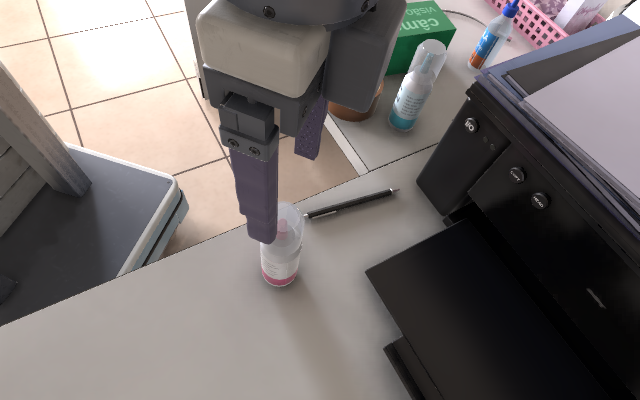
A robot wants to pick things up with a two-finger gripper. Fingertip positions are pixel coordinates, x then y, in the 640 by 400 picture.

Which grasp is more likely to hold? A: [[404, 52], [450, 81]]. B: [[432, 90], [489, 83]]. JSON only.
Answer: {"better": "A", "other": "misses"}

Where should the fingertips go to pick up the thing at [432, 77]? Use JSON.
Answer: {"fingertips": [[402, 59], [446, 76]]}

